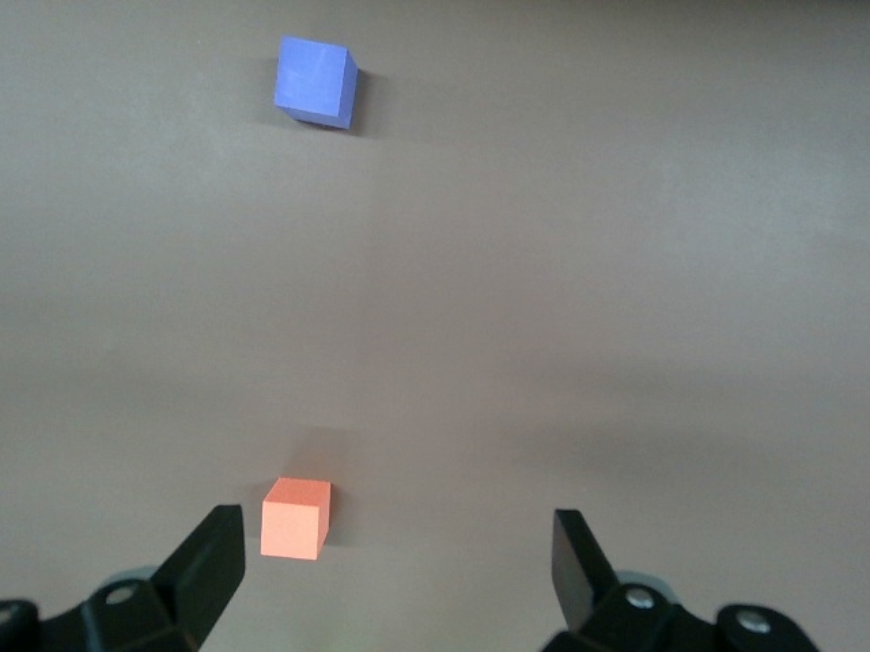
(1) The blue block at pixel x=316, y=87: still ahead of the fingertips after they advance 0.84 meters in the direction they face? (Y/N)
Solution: N
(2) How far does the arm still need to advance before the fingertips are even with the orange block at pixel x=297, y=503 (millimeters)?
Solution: 379 millimeters
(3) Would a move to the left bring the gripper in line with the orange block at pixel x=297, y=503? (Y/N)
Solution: Y
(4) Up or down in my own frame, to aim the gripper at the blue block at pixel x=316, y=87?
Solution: up
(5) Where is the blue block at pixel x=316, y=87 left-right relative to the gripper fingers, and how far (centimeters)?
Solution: left by 9.7 centimeters
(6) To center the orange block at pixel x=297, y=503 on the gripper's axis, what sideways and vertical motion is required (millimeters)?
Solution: left by 136 millimeters and down by 172 millimeters
